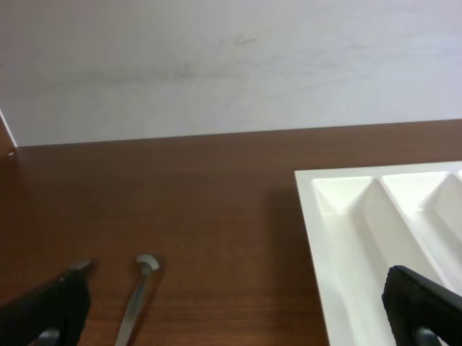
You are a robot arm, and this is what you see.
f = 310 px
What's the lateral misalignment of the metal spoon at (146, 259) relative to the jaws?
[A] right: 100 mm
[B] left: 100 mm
[B]
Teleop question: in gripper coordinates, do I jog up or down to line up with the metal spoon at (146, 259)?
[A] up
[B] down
[B]
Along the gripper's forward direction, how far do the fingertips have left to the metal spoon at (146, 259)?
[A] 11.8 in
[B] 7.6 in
[B]
